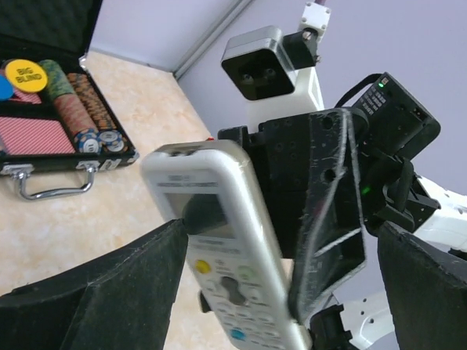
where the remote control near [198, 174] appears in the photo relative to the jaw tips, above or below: Above
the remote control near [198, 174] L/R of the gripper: Left
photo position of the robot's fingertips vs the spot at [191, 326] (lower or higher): Higher
